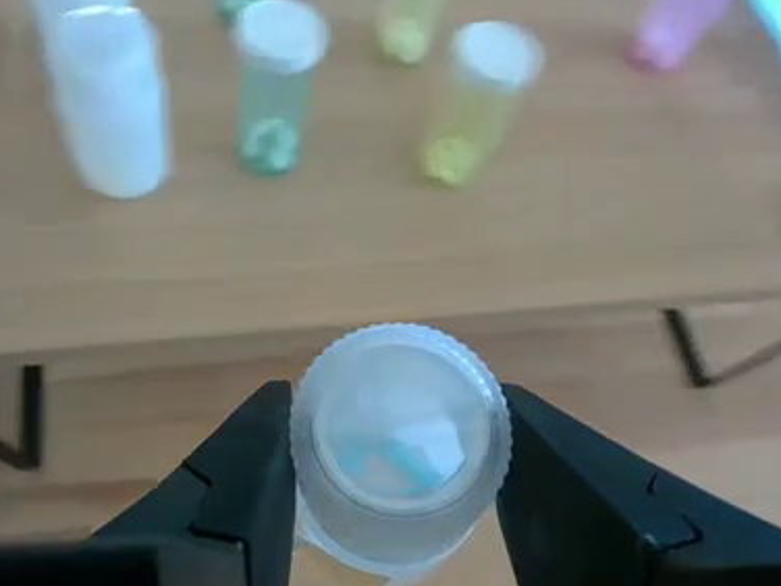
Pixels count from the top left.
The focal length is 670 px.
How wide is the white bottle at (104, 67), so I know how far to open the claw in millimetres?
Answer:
Somewhere near 35 mm.
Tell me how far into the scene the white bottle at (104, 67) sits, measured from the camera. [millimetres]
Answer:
About 194 mm from the camera.
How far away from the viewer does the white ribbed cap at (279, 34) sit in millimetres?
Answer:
209 mm from the camera.
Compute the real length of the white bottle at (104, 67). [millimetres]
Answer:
Somewhere around 64 mm.
